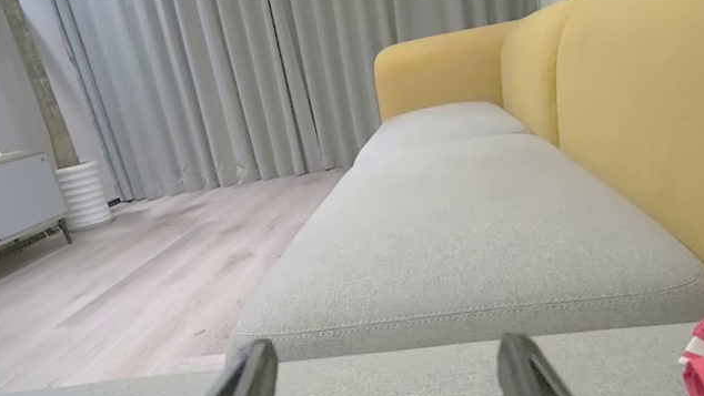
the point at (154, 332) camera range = 1.56 m
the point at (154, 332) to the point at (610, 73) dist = 1.31 m
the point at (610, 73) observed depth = 1.01 m
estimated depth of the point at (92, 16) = 3.83 m
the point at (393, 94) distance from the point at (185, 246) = 1.25 m
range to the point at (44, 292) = 2.17 m
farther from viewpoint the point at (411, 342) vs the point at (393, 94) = the point at (393, 94)
